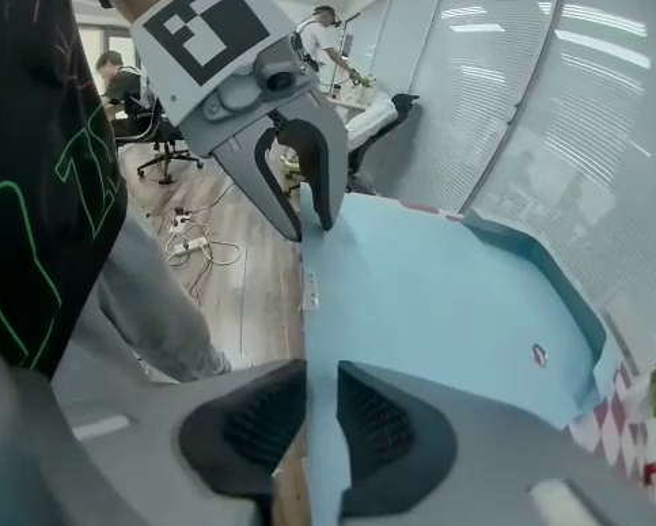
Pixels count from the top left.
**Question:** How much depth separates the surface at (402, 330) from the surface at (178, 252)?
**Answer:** 88.3 centimetres

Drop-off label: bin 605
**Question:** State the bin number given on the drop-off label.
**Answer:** The drop-off label gives bin 605.

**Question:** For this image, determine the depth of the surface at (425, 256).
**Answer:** 21.1 centimetres

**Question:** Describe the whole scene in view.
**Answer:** A gripper's dark-padded jaws are in the foreground, and another grey gripper with a black-and-white marker reaches over a light blue surface with a small pinkish-red item on it. Someone in grey trousers and a dark top with green lines stands at the left. Behind them are a wood-look floor with cables, other people, office chairs and glass panels with blinds.

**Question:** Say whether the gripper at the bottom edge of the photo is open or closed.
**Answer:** The gripper is open.

